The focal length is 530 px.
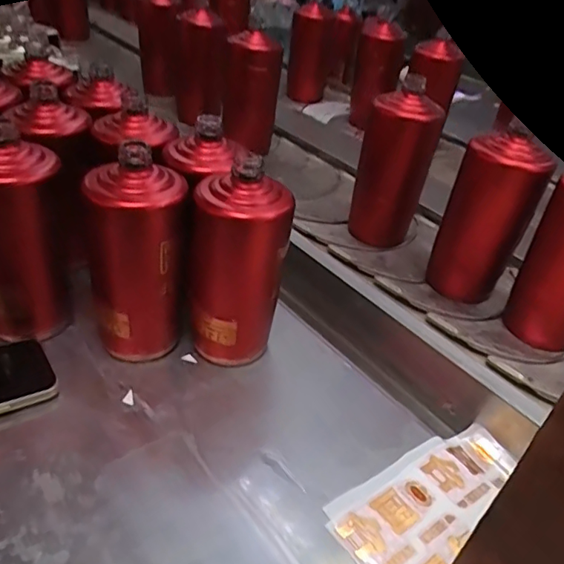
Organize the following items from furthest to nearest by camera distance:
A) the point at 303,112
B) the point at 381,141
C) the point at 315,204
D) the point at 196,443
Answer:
the point at 303,112, the point at 315,204, the point at 381,141, the point at 196,443

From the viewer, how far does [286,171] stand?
0.825 meters

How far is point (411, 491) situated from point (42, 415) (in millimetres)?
306

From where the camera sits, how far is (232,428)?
0.439 m

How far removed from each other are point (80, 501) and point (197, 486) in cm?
8.2

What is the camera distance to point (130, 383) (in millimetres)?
470

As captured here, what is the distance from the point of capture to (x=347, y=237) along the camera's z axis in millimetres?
677

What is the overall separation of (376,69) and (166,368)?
688mm

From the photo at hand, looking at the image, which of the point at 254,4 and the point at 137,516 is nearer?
the point at 137,516

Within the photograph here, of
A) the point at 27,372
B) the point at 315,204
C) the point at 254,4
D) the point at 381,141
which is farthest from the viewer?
the point at 254,4

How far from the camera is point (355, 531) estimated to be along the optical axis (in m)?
0.381

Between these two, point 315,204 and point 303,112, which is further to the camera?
point 303,112

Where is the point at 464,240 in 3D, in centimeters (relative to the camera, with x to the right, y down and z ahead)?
(19.5, -4.4, 56.4)

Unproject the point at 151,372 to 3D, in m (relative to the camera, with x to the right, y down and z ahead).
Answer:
(-0.120, 0.083, 0.484)

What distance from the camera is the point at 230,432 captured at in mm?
437

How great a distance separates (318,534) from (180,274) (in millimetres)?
235

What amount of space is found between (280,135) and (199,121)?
0.448 metres

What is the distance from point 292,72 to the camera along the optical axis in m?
1.105

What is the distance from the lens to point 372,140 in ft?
1.990

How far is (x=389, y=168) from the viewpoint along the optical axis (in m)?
0.621

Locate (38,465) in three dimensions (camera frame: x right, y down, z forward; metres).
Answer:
(-0.180, 0.136, 0.390)

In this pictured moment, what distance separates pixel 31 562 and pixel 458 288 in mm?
463

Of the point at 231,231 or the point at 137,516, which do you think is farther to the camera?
the point at 231,231
